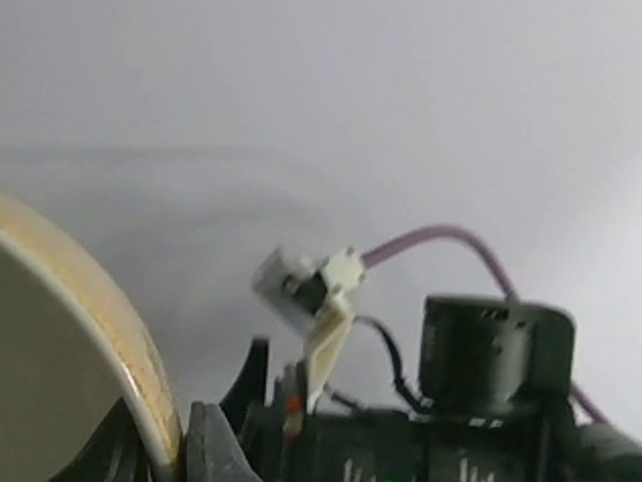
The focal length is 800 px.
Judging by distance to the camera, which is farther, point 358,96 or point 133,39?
point 358,96

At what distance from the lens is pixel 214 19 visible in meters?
0.49

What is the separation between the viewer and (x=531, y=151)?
56.4 centimetres

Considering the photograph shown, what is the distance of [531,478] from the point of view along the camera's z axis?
39.7 centimetres

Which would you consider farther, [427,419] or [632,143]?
[632,143]

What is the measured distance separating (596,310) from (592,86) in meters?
0.17

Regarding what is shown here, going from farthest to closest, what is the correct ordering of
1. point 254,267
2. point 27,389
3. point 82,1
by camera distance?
point 254,267, point 82,1, point 27,389

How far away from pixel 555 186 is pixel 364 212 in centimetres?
13.2

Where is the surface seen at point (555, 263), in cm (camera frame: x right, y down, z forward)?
(16.7, 1.8, 60.3)

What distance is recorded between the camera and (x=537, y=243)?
23.38 inches

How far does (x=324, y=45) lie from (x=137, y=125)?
126mm

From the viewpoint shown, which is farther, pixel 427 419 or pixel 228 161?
pixel 228 161

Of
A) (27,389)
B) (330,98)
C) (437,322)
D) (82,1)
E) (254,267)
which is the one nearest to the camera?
(27,389)

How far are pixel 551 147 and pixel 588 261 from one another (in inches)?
3.78

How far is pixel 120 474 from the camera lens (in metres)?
0.10

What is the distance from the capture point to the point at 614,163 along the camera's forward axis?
1.901 feet

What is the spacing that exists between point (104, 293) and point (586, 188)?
50.7cm

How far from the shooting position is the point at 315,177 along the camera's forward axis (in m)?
0.54

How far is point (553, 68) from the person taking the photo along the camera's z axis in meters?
0.54

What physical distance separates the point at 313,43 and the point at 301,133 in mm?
56

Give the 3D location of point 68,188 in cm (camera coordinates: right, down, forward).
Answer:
(-16.7, -3.5, 51.4)

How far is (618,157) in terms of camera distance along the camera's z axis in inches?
22.74

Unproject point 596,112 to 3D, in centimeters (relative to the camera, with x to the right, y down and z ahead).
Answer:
(17.8, -8.2, 56.1)
